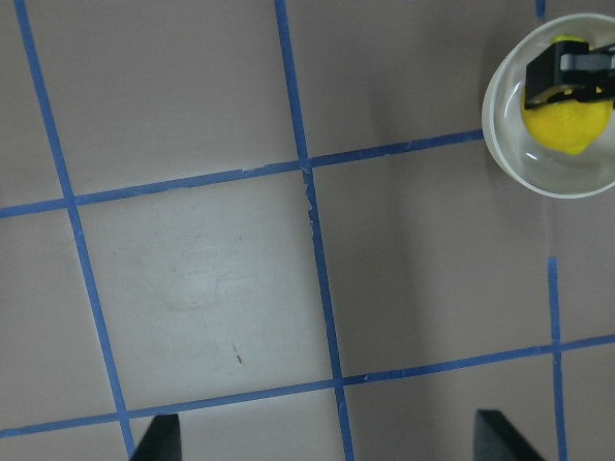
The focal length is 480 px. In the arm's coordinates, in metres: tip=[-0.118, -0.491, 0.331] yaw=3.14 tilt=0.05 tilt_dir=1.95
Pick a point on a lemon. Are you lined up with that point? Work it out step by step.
Lemon: pixel (565, 126)
Going straight down, the gripper lands at: (295, 254)
Gap right in the image ≈ 0.233 m
Gap up in the image ≈ 0.117 m
Image right, in the arm's axes = (cos(yaw), sin(yaw)) = (cos(3.14), sin(3.14)) = (-1.000, 0.002)
Image up, in the arm's axes = (-sin(yaw), cos(yaw)) = (-0.002, -1.000)
Move = gap right · image right + gap up · image up = 0.233 · (-1.000, 0.002) + 0.117 · (-0.002, -1.000) = (-0.233, -0.117) m
Goal = tip + move = (-0.118, -0.491) + (-0.233, -0.117) = (-0.351, -0.608) m
Distance to move = √((-0.233)² + (-0.117)²) = 0.261 m
Lined up (within 0.02 m)? 0.261 ≥ 0.02, so no
